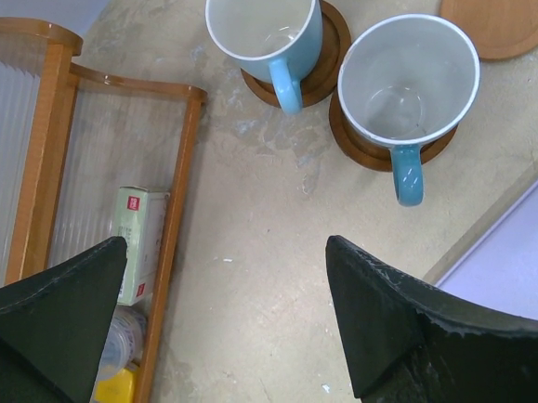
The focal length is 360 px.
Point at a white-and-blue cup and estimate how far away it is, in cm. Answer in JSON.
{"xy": [409, 78], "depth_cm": 29.8}
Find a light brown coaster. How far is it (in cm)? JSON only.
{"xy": [320, 83], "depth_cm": 34.1}
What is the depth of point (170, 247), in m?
0.368
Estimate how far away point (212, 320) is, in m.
0.376
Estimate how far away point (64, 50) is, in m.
0.254
